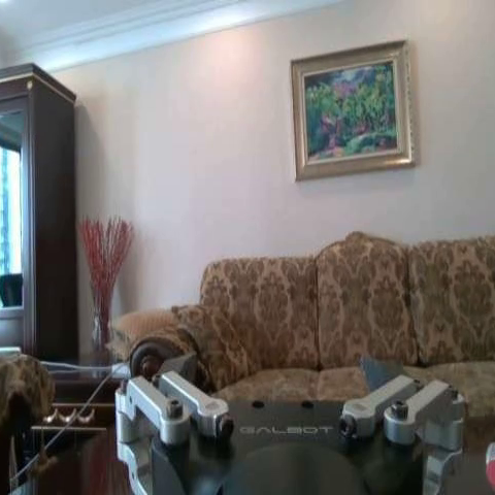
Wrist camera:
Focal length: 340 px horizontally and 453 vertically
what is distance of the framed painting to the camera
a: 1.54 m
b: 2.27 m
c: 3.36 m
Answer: b
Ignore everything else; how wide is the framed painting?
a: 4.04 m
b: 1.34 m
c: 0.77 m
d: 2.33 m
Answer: c
